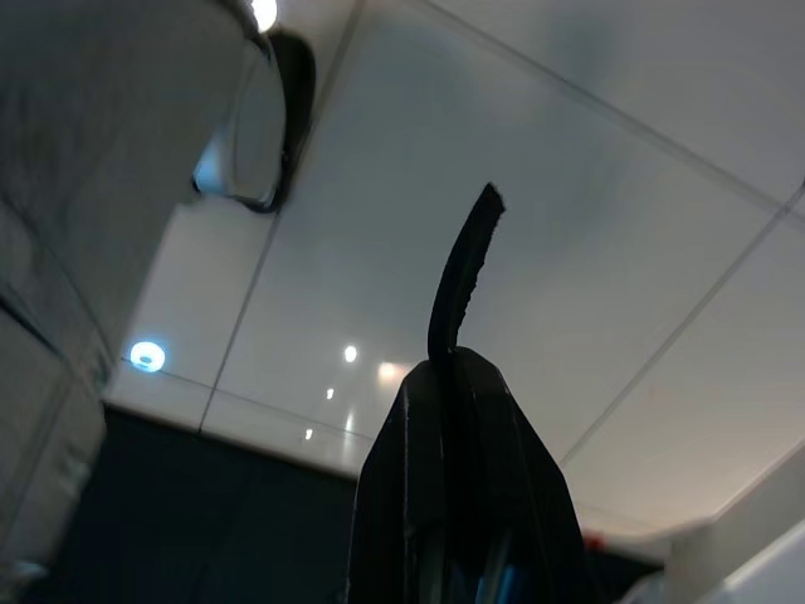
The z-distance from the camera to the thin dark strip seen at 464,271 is 9.8 centimetres.
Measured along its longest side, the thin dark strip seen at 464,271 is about 3.8 centimetres.
